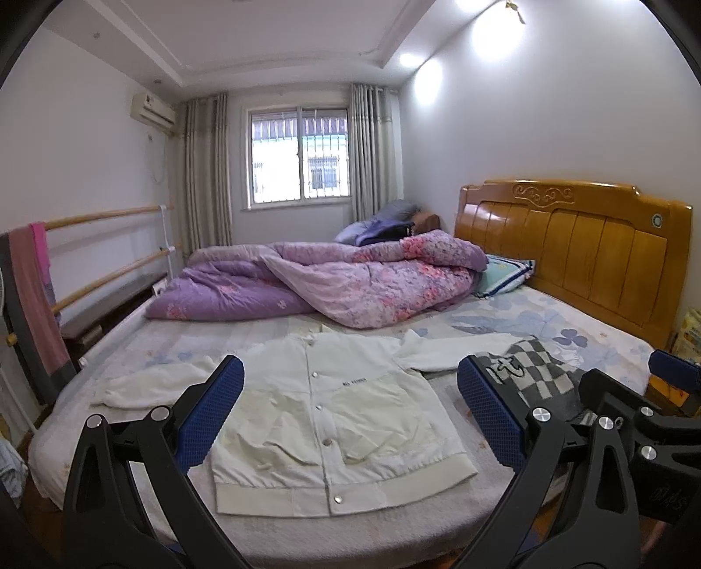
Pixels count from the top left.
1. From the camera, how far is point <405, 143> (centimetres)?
about 323.4 centimetres
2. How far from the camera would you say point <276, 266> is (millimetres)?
about 1214 millimetres
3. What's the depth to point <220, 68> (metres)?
about 2.089 metres
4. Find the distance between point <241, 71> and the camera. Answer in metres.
about 2.179 metres
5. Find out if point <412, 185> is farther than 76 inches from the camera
yep
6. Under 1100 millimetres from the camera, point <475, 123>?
nope
